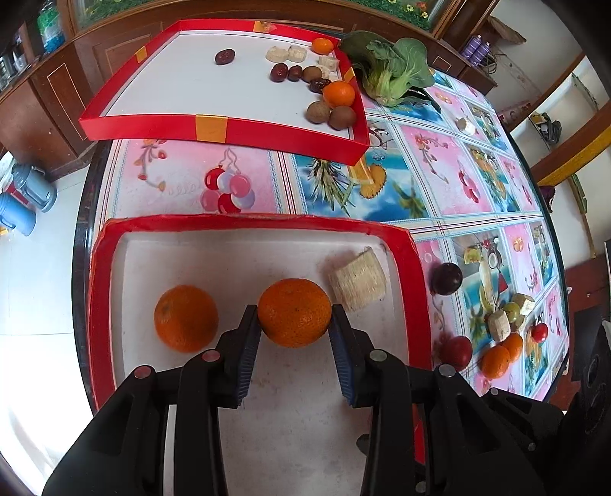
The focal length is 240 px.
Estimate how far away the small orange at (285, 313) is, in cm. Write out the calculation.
Physical size ≈ 3.3 cm
Edge pixels: (257, 313), (330, 313)
Apparent size = 330 − 257 = 73 px
Distance = focal length × physical size ÷ apparent size = 240 × 3.3 ÷ 73 = 10.8 cm
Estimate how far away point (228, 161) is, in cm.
17.5
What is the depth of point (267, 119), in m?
0.190
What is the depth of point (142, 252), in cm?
13.1
